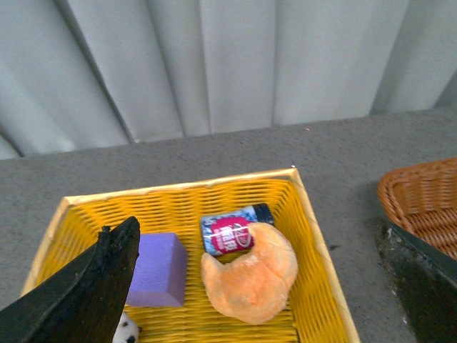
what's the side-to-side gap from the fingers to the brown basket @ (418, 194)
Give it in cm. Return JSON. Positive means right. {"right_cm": 21.3}
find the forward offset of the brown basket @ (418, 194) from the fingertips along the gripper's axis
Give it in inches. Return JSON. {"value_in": 7.8}
